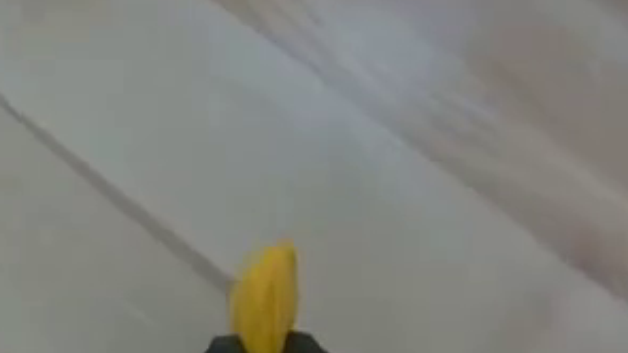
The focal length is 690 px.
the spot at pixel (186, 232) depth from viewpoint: 144 mm
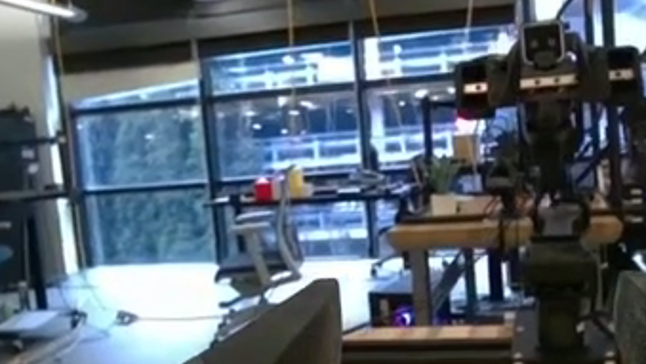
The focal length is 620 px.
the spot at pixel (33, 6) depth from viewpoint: 5258 mm
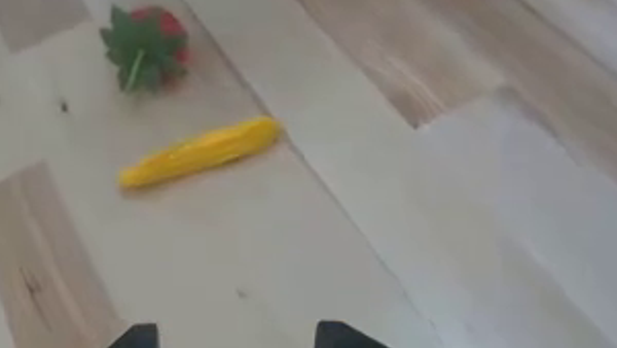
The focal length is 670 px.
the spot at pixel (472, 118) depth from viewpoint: 285 mm
